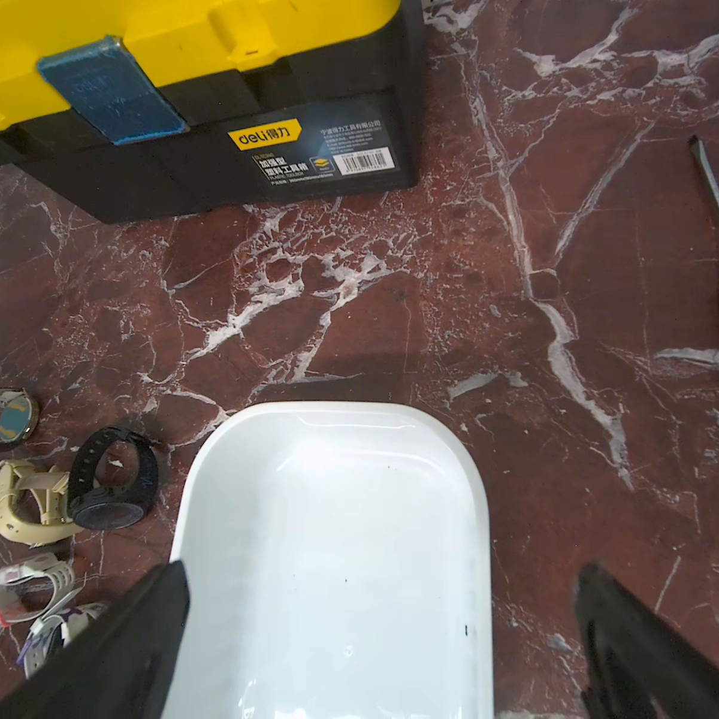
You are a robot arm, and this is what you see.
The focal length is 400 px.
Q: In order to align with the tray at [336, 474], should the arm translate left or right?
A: left
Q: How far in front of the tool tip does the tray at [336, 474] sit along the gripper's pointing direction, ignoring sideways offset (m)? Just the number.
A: 0.140
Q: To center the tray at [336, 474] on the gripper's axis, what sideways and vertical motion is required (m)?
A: left 0.025, down 0.095
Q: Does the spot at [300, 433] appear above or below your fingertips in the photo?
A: above
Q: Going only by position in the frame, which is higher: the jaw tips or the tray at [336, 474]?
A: the tray at [336, 474]
